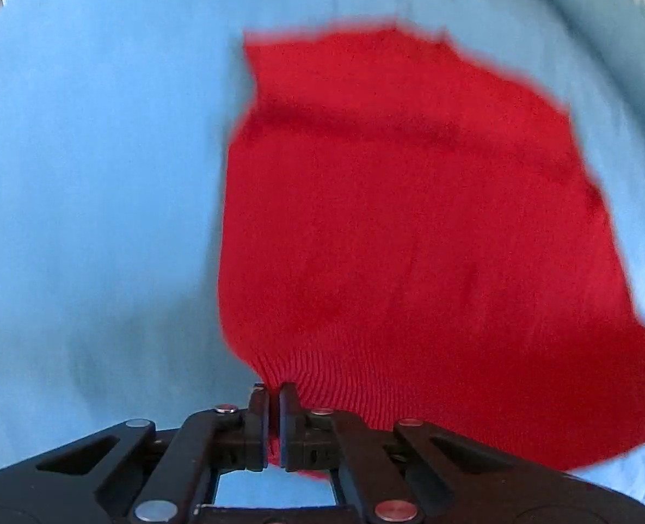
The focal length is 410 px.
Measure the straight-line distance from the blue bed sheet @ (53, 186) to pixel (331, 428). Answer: Approximately 32.3 centimeters.
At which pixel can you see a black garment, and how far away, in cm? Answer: I don't see a black garment.
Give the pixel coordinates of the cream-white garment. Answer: I can't see the cream-white garment here.
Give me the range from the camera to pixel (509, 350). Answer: Approximately 30.5 centimeters.
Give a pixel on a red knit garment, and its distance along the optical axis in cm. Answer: (412, 229), 33.2 centimeters
